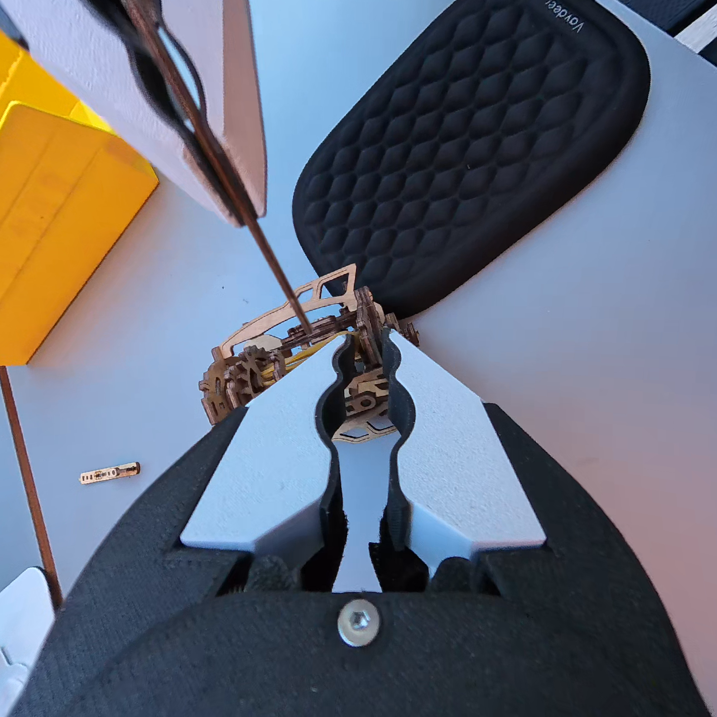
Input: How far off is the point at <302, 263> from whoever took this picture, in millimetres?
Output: 249 millimetres, roughly.
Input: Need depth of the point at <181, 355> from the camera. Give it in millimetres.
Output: It's 297 millimetres away.
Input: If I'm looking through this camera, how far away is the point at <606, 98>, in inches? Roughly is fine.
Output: Close to 6 inches.
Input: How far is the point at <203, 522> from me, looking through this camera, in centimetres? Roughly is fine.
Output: 7 centimetres.
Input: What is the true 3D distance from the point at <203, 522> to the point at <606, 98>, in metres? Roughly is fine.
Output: That's roughly 0.22 metres.
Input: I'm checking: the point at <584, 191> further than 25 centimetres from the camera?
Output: No.
